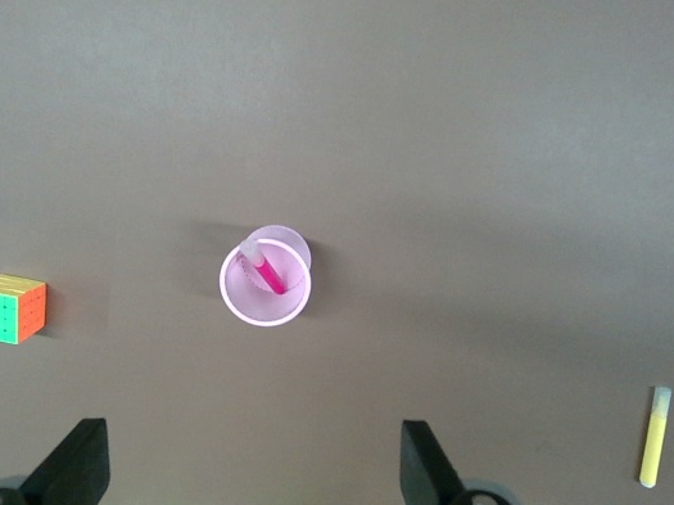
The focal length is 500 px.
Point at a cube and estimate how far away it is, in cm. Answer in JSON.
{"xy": [7, 309], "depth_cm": 56.5}
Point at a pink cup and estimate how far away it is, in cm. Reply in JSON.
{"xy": [245, 309], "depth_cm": 51.8}
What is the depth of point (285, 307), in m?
0.53
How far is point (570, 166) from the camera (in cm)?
52.9
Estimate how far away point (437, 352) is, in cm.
59.1
